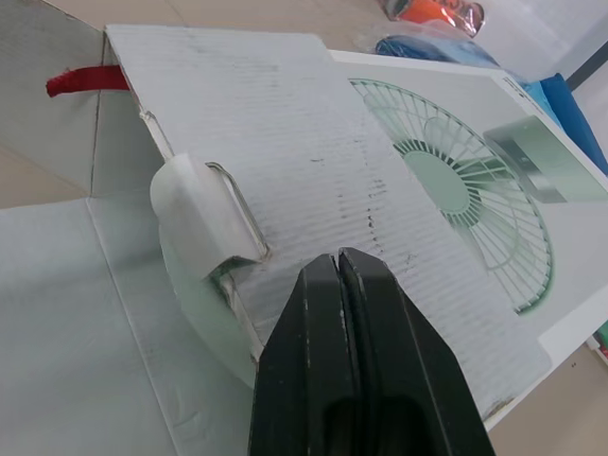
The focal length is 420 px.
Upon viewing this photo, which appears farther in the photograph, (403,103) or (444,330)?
(403,103)

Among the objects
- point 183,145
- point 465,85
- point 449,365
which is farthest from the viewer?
point 465,85

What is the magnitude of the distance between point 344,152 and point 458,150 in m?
0.07

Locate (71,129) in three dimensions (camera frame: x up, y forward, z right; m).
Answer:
(0.037, 0.156, -0.088)

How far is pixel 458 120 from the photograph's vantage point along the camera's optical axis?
197 millimetres

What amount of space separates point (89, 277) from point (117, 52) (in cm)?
8.1

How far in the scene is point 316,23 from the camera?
382 mm

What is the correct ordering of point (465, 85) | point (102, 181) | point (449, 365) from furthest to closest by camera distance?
point (465, 85)
point (102, 181)
point (449, 365)

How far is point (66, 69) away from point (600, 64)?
2.030ft

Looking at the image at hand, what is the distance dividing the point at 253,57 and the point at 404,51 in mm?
268

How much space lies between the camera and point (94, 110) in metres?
0.15

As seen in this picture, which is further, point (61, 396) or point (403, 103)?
point (403, 103)

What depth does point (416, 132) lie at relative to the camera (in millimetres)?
174

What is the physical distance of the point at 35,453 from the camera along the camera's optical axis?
11.9cm

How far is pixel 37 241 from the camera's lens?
0.510ft

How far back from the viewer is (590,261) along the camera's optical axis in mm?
168

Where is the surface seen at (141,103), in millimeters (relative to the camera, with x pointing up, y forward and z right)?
(35, 115, -45)

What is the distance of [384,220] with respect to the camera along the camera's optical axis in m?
0.13

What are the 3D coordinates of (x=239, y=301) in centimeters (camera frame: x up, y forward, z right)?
(-1.7, 9.3, -1.4)

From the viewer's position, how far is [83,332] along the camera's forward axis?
143 mm

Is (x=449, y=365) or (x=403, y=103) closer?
(x=449, y=365)

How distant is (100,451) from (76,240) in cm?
7.8

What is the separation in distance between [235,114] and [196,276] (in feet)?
0.18
